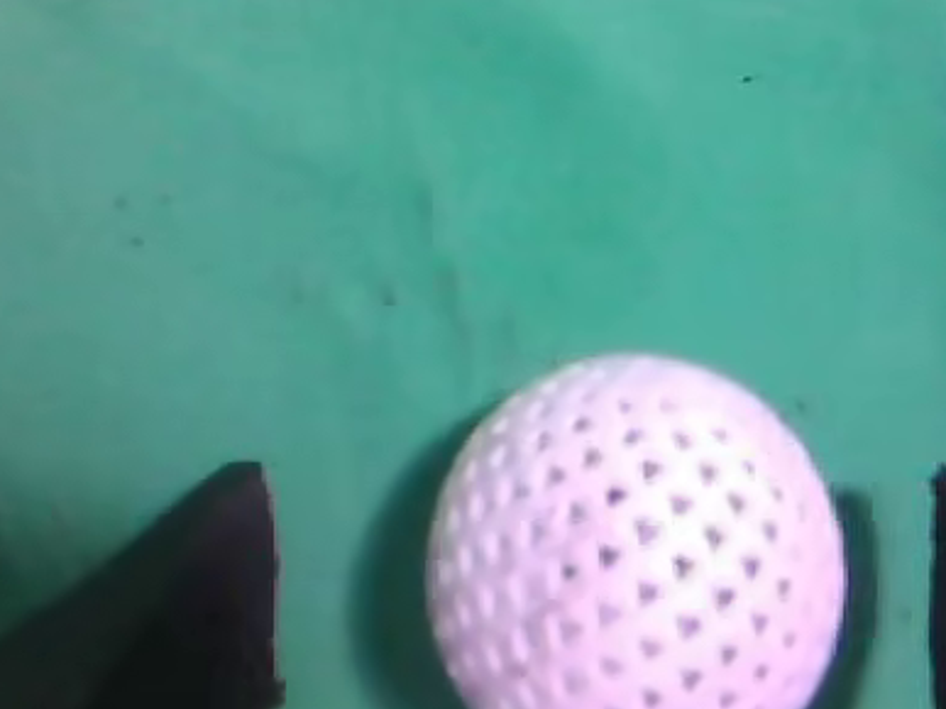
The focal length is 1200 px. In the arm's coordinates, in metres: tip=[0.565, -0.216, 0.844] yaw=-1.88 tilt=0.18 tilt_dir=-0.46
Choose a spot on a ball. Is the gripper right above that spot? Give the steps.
Ball: at (639, 573)
Going straight down, the gripper lands at: (592, 454)
Error right in the image: about 0.003 m
Error up in the image: about -0.003 m
Image right, in the arm's axes = (cos(yaw), sin(yaw)) = (cos(-1.88), sin(-1.88)) = (-0.304, -0.953)
Image up, in the arm's axes = (-sin(yaw), cos(yaw)) = (0.953, -0.304)
Move = error right * image right + error up * image up = 0.003 * (-0.304, -0.953) + (-0.003) * (0.953, -0.304) = (-0.004, -0.002) m
Target = tip + move = (0.565, -0.216) + (-0.004, -0.002) = (0.561, -0.218) m
Distance to move = sqrt((-0.004)^2 + (-0.002)^2) = 0.004 m
Lined up (within 0.02 m)? 0.004 < 0.02, so yes
